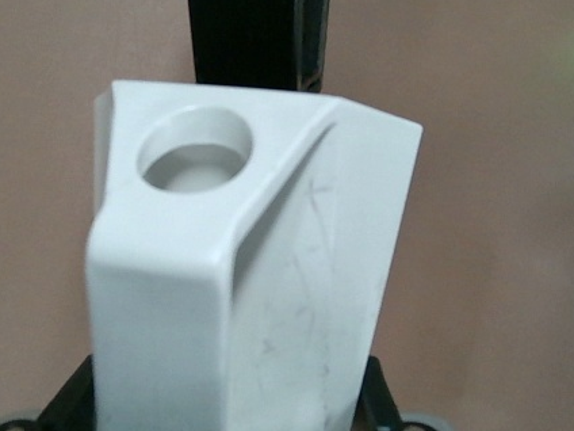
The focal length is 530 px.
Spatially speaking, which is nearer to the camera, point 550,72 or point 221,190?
point 221,190

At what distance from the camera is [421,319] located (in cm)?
58.1

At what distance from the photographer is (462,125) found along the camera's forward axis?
0.62 metres

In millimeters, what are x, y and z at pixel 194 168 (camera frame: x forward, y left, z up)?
(102, 18, 9)

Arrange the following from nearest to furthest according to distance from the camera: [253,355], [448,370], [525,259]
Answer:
[253,355], [448,370], [525,259]

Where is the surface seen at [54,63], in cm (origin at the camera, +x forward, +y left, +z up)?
(49.5, 22.7, 14.9)

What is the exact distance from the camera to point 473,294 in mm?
601

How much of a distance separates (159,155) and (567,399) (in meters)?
0.67

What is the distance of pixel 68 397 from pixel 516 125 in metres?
0.62

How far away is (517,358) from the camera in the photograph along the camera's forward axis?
0.61m

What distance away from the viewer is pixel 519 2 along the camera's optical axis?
65.5 cm

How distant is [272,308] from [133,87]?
0.180ft

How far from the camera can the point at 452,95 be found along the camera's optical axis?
0.62m

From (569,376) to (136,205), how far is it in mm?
670

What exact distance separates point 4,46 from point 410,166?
487 mm

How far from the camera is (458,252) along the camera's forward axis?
600mm

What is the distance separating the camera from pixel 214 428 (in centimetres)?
9.6

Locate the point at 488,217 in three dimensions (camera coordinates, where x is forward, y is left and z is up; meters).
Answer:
(0.614, -0.231, -0.002)

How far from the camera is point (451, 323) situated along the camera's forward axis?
0.59m

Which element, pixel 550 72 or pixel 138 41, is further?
pixel 550 72

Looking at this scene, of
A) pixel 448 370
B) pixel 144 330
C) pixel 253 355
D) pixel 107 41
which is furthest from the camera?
pixel 448 370

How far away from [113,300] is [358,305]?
6.3cm

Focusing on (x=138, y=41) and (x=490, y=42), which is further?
(x=490, y=42)
